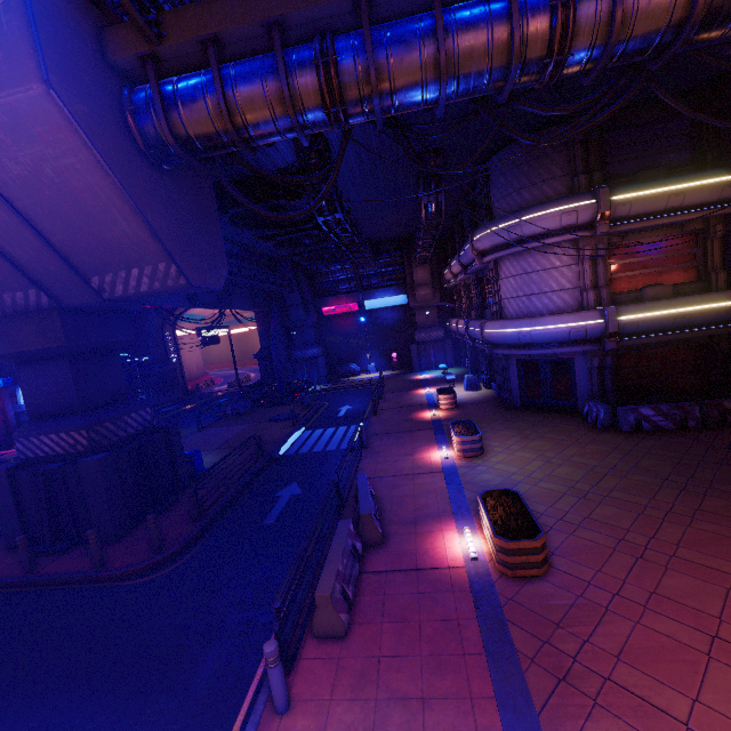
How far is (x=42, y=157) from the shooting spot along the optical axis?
7848mm

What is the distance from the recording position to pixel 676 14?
24.5 ft

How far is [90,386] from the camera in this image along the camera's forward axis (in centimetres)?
1254

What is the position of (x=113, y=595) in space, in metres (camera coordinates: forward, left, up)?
(9.12, 6.29, -5.75)

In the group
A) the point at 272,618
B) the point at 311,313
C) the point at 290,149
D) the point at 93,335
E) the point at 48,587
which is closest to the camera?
the point at 272,618

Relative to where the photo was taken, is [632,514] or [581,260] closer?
[632,514]

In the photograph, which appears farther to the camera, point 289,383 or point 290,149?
point 289,383

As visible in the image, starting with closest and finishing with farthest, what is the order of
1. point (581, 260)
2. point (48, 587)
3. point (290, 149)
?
point (48, 587), point (290, 149), point (581, 260)

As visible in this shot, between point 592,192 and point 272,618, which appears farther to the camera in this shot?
point 592,192

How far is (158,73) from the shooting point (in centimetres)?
904

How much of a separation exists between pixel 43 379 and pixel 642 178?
23.4 metres

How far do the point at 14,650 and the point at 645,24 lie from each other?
18.7 meters

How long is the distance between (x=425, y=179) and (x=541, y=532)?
50.3 feet

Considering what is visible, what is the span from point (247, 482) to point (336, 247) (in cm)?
1957

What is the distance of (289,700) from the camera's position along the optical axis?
5.66 meters

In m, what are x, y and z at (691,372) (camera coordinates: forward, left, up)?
(15.90, -14.18, -0.32)

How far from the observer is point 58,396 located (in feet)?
39.5

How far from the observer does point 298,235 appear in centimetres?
2353

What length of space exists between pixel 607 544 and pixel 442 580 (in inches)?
148

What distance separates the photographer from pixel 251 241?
1066 inches

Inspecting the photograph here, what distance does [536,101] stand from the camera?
1353 cm

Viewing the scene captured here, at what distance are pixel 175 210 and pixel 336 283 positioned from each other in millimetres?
28936

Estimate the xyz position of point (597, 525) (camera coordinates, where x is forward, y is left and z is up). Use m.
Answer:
(8.70, -5.53, -3.82)
